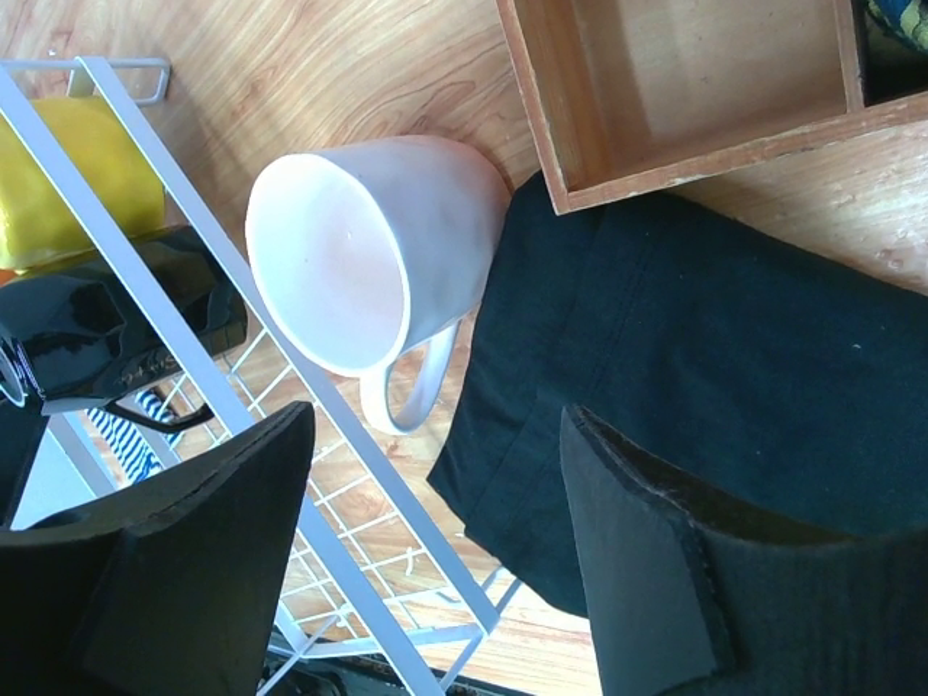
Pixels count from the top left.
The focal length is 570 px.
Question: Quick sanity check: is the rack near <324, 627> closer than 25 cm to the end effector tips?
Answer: no

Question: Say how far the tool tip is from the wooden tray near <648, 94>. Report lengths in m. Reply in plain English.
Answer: The Euclidean distance from the gripper fingertips to the wooden tray near <648, 94> is 0.146 m.

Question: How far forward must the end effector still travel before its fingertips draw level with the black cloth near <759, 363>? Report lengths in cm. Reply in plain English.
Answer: The along-axis distance from the fingertips to the black cloth near <759, 363> works out to 3.8 cm.

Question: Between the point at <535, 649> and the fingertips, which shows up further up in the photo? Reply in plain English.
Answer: The fingertips are further up in the photo.

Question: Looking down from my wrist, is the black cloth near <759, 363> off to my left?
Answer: no

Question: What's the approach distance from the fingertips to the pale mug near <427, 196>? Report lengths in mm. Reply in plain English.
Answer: Only counting the approach direction, the pale mug near <427, 196> is forward of the fingertip plane by 93 mm.

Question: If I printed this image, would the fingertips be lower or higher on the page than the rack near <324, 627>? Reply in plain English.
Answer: In the image, the fingertips appear higher than the rack near <324, 627>.

